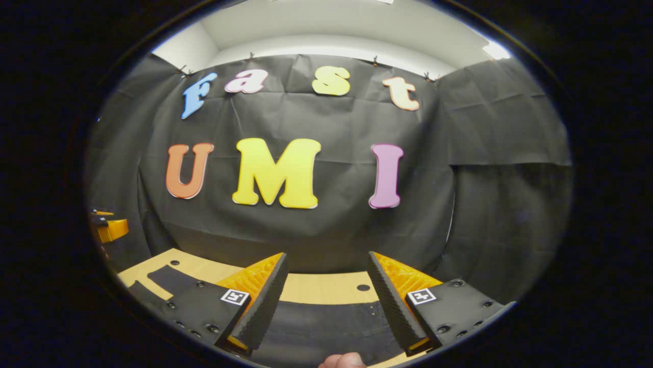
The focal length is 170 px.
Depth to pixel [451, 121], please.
Roughly 705 mm.
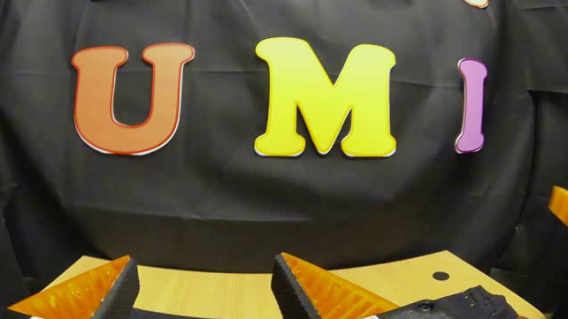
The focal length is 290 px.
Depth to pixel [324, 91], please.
Roughly 641 mm.
